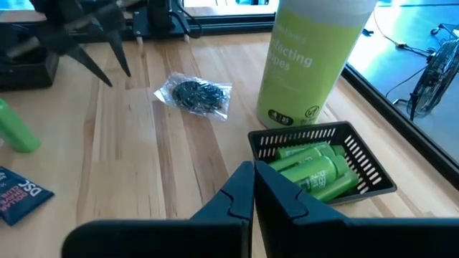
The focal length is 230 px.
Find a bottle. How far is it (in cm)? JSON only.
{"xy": [319, 25], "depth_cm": 24.6}
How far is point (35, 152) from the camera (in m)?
0.314
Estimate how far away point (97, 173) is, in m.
0.302
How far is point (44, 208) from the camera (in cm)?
26.6
